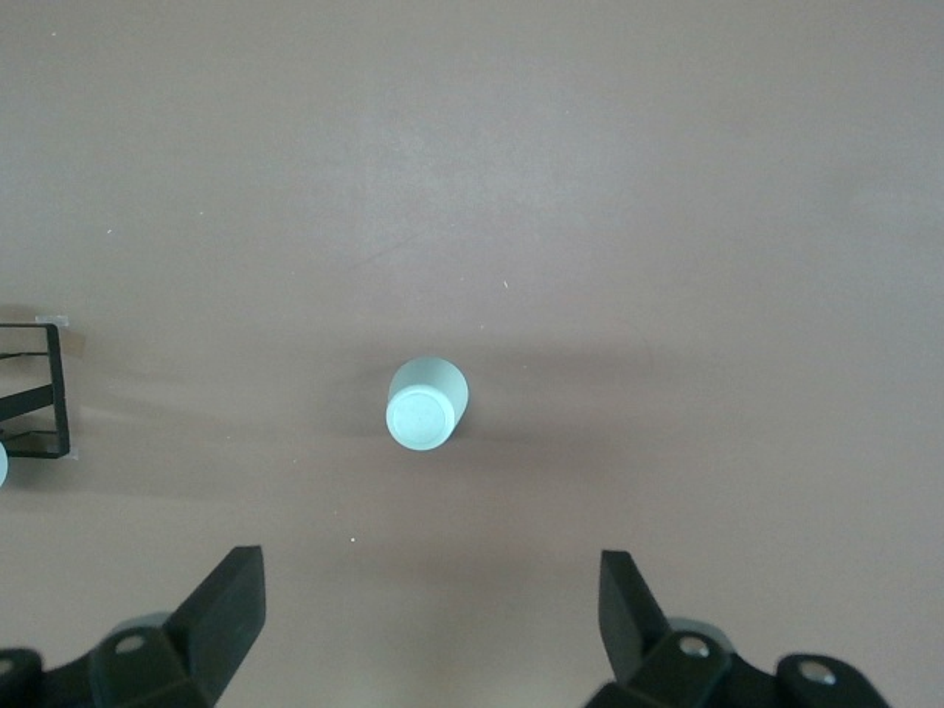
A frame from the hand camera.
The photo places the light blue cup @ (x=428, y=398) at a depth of 46.4 centimeters.
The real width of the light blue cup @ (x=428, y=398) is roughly 6.4 centimeters.
